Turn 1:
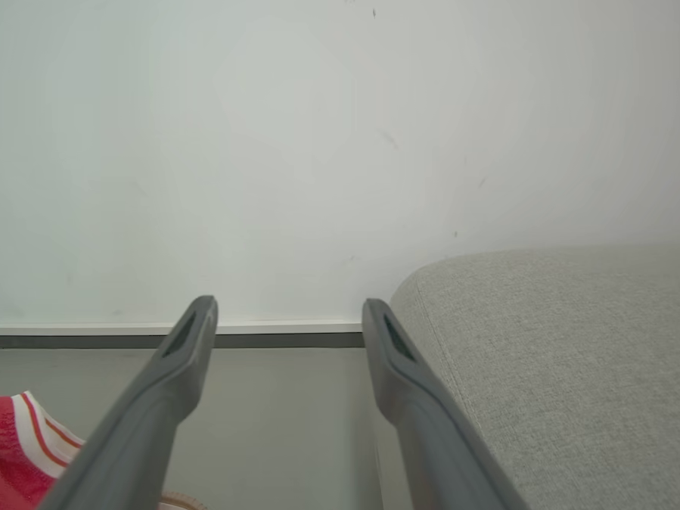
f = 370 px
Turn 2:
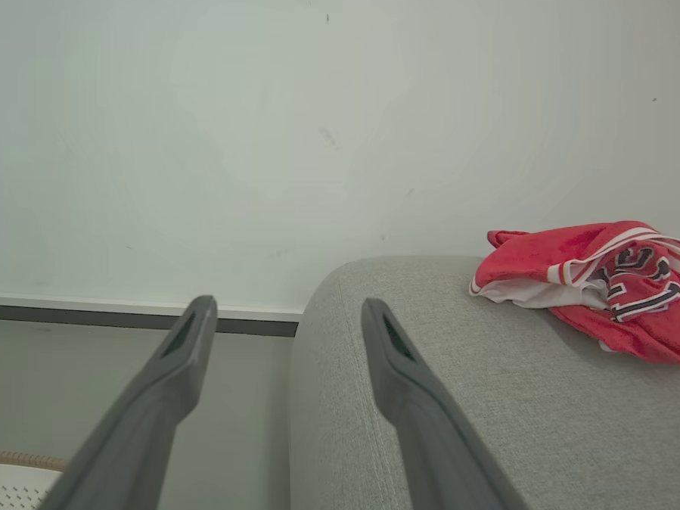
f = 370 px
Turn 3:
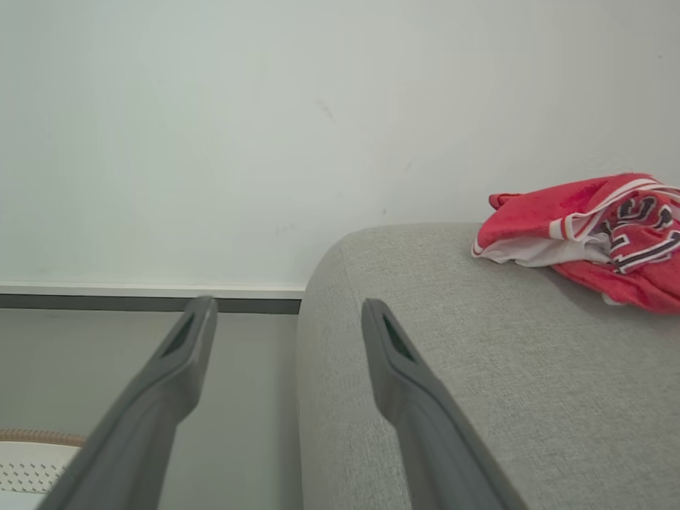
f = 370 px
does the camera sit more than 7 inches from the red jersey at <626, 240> yes
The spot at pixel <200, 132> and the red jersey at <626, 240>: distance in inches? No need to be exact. Roughly 23 inches in a straight line.
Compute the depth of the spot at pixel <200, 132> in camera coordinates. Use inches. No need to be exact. I'd estimate 24 inches.
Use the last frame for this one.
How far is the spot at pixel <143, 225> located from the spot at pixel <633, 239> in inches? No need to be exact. It's about 28 inches.
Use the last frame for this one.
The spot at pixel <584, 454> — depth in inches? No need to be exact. The spot at pixel <584, 454> sits about 8 inches away.
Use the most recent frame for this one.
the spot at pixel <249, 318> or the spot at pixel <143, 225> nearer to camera It looks like the spot at pixel <143, 225> is nearer.
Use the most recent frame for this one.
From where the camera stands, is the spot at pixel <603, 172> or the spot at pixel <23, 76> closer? Going with the spot at pixel <23, 76>.
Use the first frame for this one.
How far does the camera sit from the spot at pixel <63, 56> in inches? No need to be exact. 21 inches, roughly.
